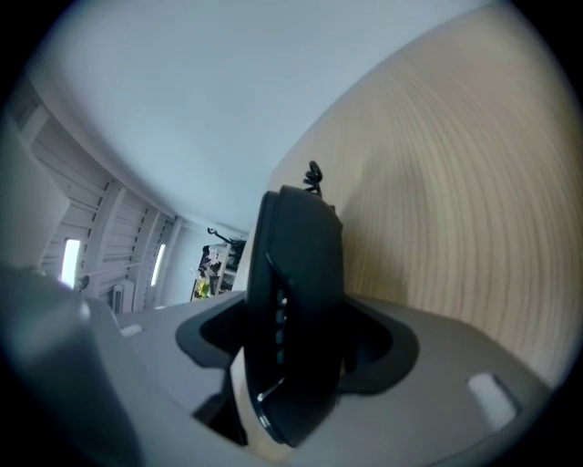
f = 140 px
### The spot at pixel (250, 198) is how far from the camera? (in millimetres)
988

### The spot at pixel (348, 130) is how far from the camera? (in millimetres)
158

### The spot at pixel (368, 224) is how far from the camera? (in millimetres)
93

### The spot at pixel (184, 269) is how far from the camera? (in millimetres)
3666

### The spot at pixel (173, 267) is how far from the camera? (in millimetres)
3472

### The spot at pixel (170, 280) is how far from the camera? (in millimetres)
3376

